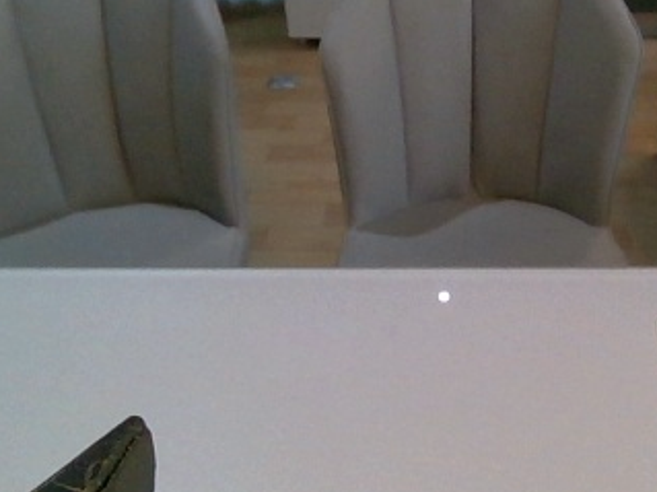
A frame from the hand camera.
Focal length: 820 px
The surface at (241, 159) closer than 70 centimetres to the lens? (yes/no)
No.

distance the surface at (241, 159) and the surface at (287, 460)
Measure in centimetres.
85.2

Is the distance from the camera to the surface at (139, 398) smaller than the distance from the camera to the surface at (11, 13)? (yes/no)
Yes.

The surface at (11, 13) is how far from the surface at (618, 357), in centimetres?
102.9

